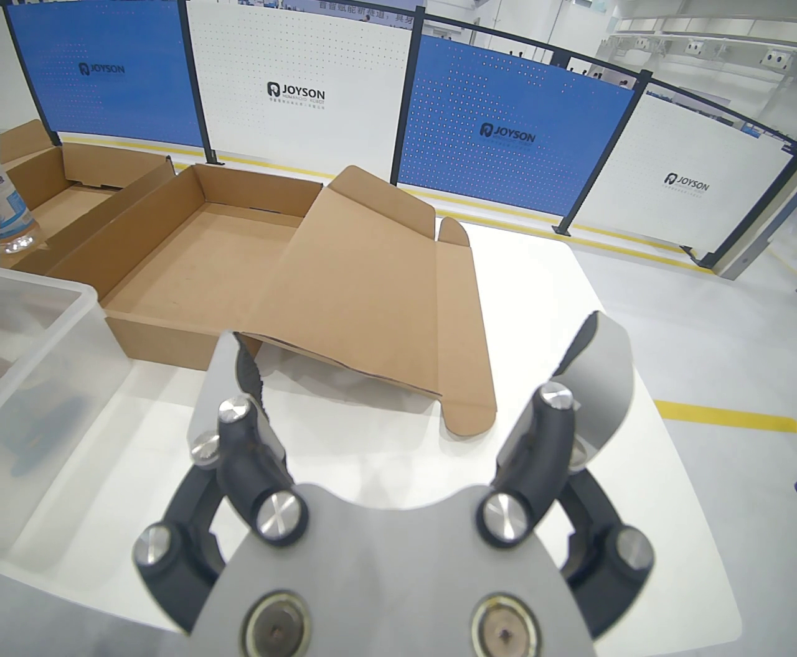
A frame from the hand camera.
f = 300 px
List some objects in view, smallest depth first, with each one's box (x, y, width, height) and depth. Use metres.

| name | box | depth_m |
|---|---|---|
| open cardboard box | [49, 165, 447, 271] | 0.364 |
| white partition panel | [188, 2, 222, 177] | 1.985 |
| blue partition panel | [398, 36, 235, 179] | 2.022 |
| white partition panel | [575, 95, 215, 156] | 2.048 |

